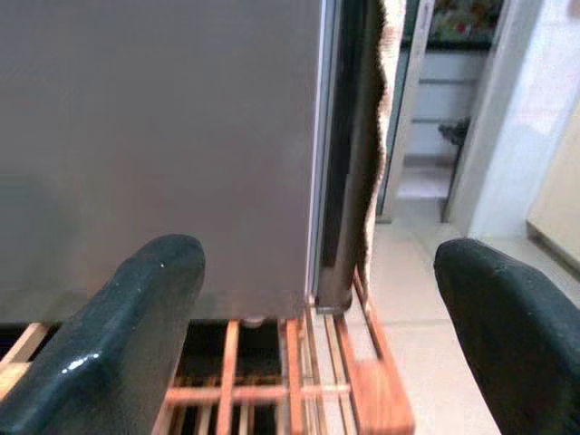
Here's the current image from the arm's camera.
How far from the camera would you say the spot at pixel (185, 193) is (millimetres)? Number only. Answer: 232
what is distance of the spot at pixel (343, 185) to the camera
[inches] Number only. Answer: 9.3
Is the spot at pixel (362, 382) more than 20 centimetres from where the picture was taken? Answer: yep
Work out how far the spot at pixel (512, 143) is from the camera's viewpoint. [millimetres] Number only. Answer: 1342
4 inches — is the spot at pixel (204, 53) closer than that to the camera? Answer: nope
